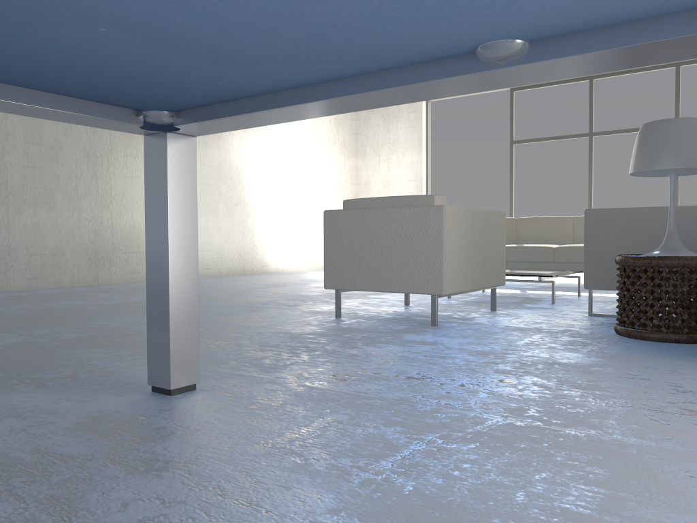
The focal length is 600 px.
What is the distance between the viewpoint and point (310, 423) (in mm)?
1400

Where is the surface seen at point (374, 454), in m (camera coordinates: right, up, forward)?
(0.05, -0.38, 1.19)

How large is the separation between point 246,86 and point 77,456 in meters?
0.83

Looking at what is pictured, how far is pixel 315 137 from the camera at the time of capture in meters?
8.68

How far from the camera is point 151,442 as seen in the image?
1273 mm

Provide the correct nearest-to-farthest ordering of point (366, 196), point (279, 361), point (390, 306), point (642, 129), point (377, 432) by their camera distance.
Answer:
point (377, 432) < point (279, 361) < point (642, 129) < point (390, 306) < point (366, 196)

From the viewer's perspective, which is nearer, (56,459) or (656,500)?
(656,500)

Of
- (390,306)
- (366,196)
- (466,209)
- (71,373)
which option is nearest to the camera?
(71,373)

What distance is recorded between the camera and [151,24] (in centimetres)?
92

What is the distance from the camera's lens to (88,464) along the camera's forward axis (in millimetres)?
1146

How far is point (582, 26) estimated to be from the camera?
939 mm

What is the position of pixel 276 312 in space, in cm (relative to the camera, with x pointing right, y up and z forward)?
(-43, -30, 356)

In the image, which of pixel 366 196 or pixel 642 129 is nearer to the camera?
pixel 642 129

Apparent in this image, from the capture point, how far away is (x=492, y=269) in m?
3.40

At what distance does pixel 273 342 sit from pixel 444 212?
1039 millimetres

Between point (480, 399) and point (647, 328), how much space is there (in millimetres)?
1286

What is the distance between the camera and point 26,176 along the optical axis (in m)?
5.36

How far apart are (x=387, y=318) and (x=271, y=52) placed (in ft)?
7.73

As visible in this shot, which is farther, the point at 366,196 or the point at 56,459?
the point at 366,196

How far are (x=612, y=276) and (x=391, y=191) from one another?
6.05 meters

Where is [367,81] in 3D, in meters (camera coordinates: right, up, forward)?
(0.04, 0.36, 1.20)

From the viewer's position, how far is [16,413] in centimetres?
150

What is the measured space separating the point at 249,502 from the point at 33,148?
211 inches
